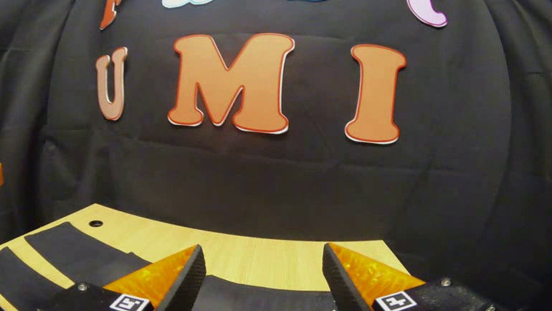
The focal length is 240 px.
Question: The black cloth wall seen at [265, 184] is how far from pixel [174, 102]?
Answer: ~40.0 cm

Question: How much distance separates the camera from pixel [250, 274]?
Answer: ~50.1 cm

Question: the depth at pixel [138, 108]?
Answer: ~66.4 cm

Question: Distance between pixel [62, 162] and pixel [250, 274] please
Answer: ~95.8 cm

